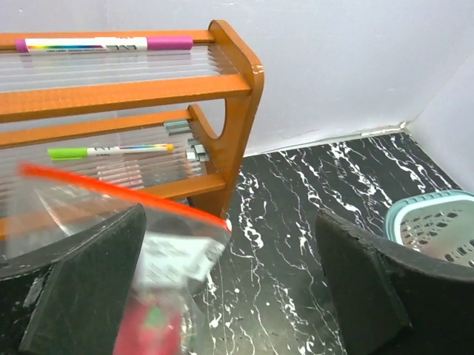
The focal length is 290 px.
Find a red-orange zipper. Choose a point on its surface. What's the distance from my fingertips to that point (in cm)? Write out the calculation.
Where the fingertips would meet: at (228, 216), depth: about 14.9 cm
Red-orange zipper: at (118, 194), depth: about 29.2 cm
Forward = object depth - fingertip depth = 29.2 - 14.9 = 14.3 cm
Right of the fingertips: about -11.2 cm
Down from the fingertips: about -0.4 cm
Total distance = sqrt(forward^2 + right^2 + down^2) = sqrt(14.3^2 + (-11.2)^2 + (-0.4)^2) = 18.2 cm
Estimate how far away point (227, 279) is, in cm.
43.5
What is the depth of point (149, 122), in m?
0.39
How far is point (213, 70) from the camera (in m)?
0.26
